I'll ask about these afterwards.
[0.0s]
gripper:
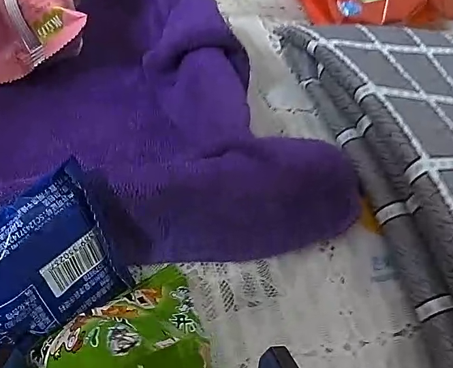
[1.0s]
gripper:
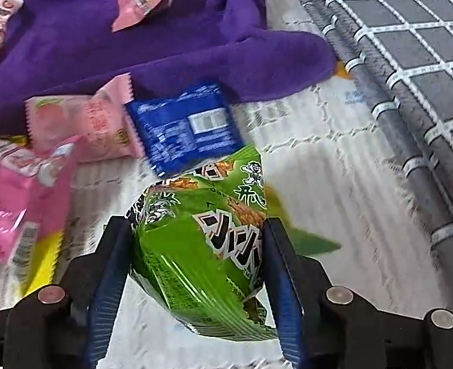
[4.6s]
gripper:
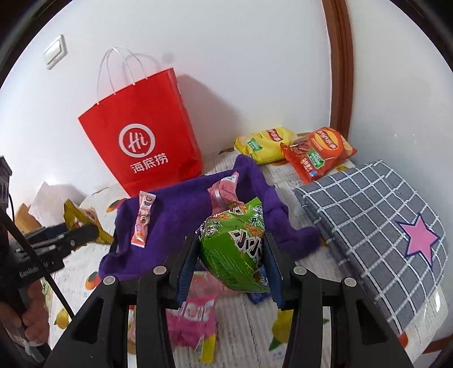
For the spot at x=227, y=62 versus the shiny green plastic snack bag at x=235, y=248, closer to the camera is the shiny green plastic snack bag at x=235, y=248.
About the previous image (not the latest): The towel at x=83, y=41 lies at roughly 29.7 centimetres from the camera.
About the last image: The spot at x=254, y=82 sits 39.8 centimetres from the camera.
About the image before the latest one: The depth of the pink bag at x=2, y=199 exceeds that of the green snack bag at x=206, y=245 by 5.4 centimetres.
